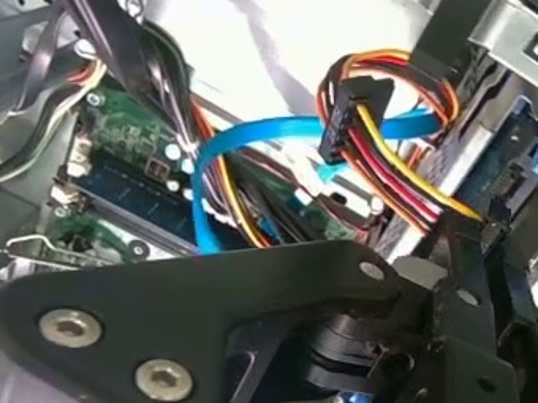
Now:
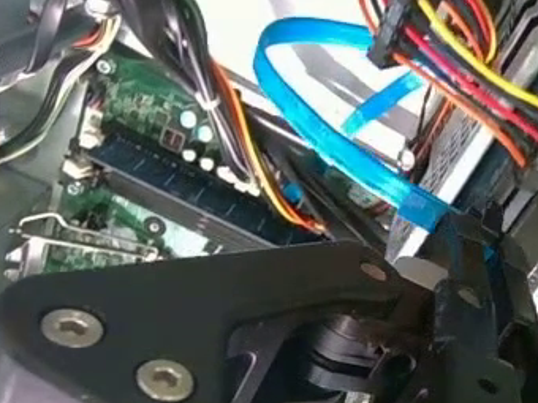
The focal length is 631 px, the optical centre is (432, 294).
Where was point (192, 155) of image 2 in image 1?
[175, 185]
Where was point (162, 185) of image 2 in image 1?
[145, 214]
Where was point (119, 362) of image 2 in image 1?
on the gripper
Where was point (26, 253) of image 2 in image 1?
[12, 272]
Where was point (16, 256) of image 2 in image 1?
[3, 275]
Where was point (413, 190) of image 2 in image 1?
hidden
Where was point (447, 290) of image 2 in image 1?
on the gripper
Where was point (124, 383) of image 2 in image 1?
on the gripper
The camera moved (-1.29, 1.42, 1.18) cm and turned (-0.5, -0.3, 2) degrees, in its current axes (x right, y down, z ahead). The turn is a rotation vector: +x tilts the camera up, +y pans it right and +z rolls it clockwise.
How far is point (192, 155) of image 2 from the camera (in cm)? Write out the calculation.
Match in image 1: (175, 185)
Lens distortion: small
Corrected for the turn = (175, 185) rotated by (0.5, 0.3, -2) degrees = (175, 189)
Parallax in y = 189 - 155 = 34 px
Pixels from centre = 189 - 294 = -105 px
Depth = (focal length * move down - pixels from centre * move ahead) / parallax = (631 * 1.42 - (-105) * 1.18) / 34 = (896.02 - (-123.9)) / 34 = 1019.92 / 34 = 30.0 cm
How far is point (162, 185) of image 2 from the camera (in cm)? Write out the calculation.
Match in image 1: (145, 214)
Lens distortion: small
Corrected for the turn = (145, 214) rotated by (0.5, 0.3, -2) degrees = (146, 219)
Parallax in y = 219 - 185 = 34 px
Pixels from centre = 219 - 294 = -75 px
Depth = (focal length * move down - pixels from centre * move ahead) / parallax = (631 * 1.42 - (-75) * 1.18) / 34 = (896.02 - (-88.5)) / 34 = 984.52 / 34 = 29.0 cm
